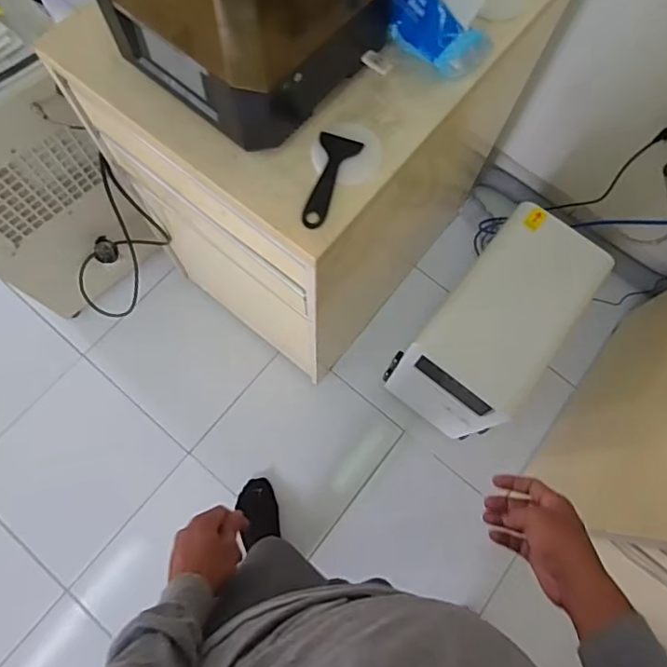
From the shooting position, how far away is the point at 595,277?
100.1 cm

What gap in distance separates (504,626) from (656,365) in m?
0.694

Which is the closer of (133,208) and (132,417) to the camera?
(133,208)

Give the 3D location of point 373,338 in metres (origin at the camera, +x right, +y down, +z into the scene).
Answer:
(0.111, 0.003, 1.461)

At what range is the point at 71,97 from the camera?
79.6 centimetres

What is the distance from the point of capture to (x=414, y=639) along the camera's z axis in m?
0.394

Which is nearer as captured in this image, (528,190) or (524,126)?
(524,126)

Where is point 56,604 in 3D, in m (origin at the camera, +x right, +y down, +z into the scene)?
(-0.639, 0.616, 1.340)

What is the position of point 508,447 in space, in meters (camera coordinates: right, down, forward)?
(0.439, 0.273, 1.364)

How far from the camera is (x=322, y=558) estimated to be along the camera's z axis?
1.398 m

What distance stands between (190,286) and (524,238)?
2.883 ft

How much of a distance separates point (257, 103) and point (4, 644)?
1375mm

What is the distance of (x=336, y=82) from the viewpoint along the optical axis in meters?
0.664

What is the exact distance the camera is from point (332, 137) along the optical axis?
66.6cm

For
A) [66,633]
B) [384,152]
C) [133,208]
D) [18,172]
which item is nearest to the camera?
[384,152]

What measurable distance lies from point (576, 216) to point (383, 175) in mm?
1026

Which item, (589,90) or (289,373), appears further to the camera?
(289,373)

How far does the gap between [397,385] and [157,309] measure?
67.3 centimetres

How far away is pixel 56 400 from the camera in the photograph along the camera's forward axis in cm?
146.0

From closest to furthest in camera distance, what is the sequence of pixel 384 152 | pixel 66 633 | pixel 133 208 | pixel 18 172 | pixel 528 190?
1. pixel 384 152
2. pixel 18 172
3. pixel 133 208
4. pixel 66 633
5. pixel 528 190

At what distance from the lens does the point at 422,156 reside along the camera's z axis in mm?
1437

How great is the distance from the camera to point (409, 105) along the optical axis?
70.2 centimetres

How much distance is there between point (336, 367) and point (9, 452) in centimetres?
85.6
